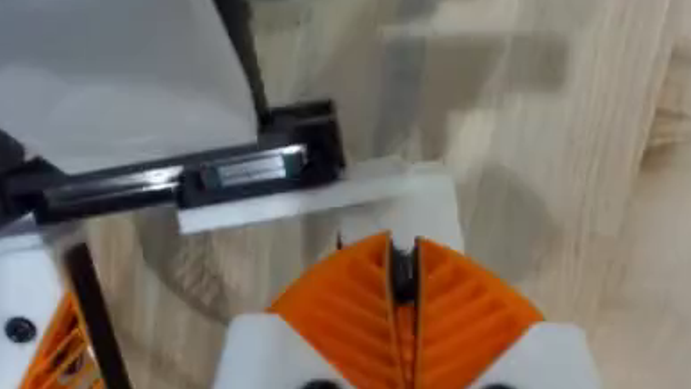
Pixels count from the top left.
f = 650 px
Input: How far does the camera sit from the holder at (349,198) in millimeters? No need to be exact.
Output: 200
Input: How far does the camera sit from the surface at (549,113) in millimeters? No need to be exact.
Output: 376
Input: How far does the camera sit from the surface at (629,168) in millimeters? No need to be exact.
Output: 379
